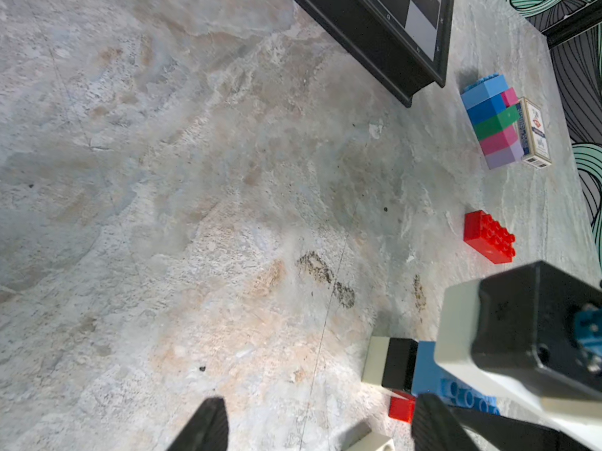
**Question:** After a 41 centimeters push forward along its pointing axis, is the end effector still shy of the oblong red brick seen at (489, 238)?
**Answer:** No

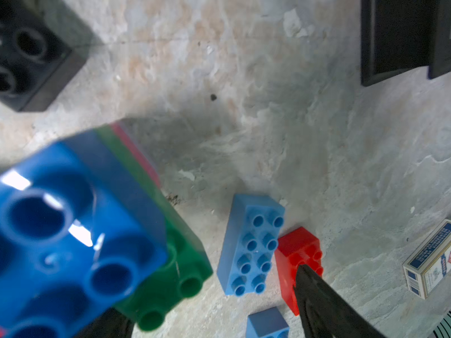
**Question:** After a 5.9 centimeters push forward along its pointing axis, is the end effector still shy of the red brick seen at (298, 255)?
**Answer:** No

